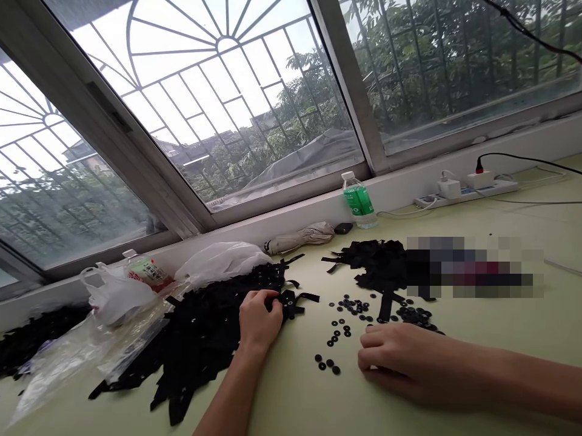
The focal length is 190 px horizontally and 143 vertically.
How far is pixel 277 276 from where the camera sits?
0.503 m

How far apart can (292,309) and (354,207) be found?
0.386 m

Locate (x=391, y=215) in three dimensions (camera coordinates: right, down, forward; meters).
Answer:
(0.314, -0.012, 0.634)

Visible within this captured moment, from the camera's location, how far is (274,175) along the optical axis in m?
0.902

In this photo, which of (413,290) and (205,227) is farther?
(205,227)

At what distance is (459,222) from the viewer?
1.654 feet

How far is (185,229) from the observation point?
0.694m

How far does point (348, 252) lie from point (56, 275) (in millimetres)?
1219

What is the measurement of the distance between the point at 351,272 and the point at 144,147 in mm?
791

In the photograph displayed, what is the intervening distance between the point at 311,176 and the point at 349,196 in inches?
13.09

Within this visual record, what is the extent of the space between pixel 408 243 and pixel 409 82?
62.00 inches

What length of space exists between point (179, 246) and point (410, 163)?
907 mm

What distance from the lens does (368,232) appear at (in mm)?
580

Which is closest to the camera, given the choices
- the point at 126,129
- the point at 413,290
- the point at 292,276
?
the point at 413,290

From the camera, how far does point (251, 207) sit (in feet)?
2.429

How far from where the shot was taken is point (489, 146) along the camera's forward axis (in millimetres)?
647

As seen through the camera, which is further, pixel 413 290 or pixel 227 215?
pixel 227 215

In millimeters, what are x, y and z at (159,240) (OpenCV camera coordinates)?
(-530, 121, 747)

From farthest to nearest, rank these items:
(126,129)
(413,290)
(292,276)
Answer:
(126,129) > (292,276) > (413,290)

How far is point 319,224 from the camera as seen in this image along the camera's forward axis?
1.972 ft

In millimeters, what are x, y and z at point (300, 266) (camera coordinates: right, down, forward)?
(24, 170, 521)

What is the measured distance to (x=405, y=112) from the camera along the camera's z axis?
5.004 ft

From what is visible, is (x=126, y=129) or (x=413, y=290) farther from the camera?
(x=126, y=129)
